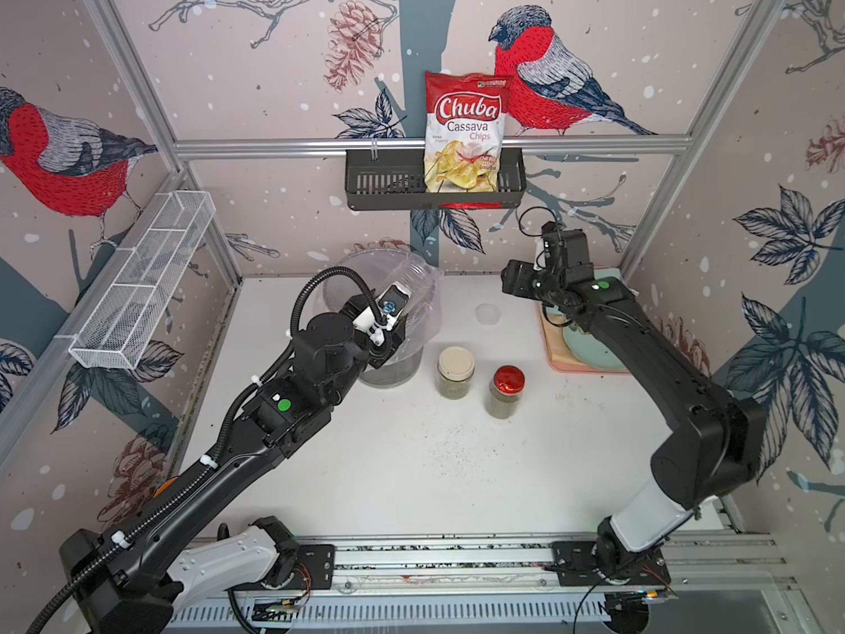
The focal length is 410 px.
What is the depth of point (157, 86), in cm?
86.5
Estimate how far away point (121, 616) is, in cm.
36.3
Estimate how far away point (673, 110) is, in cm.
92.1
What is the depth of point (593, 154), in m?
1.00
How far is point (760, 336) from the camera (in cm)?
79.9
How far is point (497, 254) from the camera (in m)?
1.24
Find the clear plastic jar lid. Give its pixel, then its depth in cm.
(486, 314), 115.4 cm
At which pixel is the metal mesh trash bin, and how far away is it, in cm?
(403, 372), 96.6 cm
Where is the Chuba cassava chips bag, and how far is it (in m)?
(465, 112), 0.858 m
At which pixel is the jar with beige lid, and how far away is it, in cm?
(455, 363), 91.0 cm
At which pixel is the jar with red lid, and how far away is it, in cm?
(507, 379), 86.3 cm
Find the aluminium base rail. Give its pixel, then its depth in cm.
(367, 562), 76.2 cm
